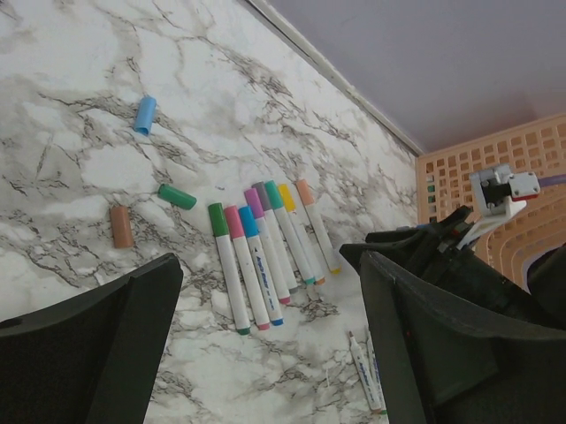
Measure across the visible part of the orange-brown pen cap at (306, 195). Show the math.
True size: about 3.1 cm
Edge pixels: (299, 180), (310, 204)
Size in the image = sqrt((310 - 299)^2 + (204 - 180)^2) = 26 px
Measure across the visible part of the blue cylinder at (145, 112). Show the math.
True size: about 3.2 cm
Edge pixels: (140, 133), (150, 96)
Size in the image = sqrt((150 - 140)^2 + (133 - 96)^2) = 38 px
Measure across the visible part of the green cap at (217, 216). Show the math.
True size: about 3.0 cm
Edge pixels: (214, 203), (221, 235)
Size in the image = sqrt((221 - 214)^2 + (235 - 203)^2) = 33 px
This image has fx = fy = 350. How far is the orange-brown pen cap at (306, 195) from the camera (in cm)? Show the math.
Depth = focal length * true size / size in the image = 350 * 3.1 / 26 = 41.7 cm
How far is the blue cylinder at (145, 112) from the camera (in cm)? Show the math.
Depth = focal length * true size / size in the image = 350 * 3.2 / 38 = 29.5 cm
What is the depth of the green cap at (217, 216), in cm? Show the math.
Depth = focal length * true size / size in the image = 350 * 3.0 / 33 = 31.8 cm
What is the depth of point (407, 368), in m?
0.095
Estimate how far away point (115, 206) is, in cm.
25.9
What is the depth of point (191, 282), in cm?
29.3
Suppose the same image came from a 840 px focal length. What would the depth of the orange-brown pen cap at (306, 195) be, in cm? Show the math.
Depth = focal length * true size / size in the image = 840 * 3.1 / 26 = 100.2 cm
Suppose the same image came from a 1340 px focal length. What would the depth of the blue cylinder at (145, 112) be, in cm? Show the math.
Depth = focal length * true size / size in the image = 1340 * 3.2 / 38 = 112.8 cm
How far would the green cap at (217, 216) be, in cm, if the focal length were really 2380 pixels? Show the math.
Depth = focal length * true size / size in the image = 2380 * 3.0 / 33 = 216.4 cm
